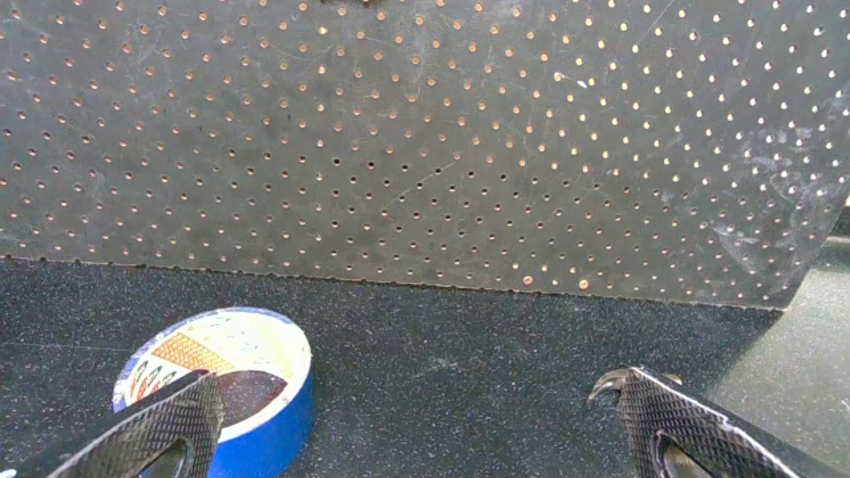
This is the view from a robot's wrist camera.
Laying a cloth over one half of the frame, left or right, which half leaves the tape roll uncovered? right
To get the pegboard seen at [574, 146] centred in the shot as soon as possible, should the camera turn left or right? right
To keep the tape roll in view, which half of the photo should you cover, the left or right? right
